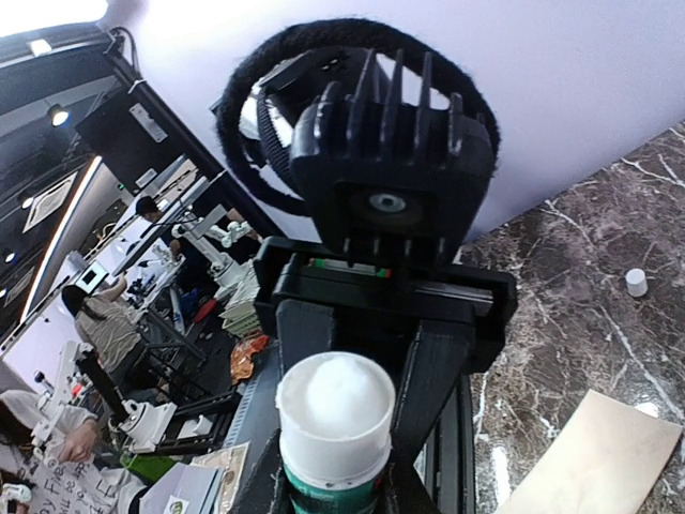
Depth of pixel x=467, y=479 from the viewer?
Around 310 mm

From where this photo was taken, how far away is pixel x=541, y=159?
Around 554 mm

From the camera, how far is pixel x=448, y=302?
Around 120 mm

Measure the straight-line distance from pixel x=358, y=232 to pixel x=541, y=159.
Around 610 mm

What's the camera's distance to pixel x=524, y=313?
Around 422 mm

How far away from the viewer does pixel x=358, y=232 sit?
Around 89 mm

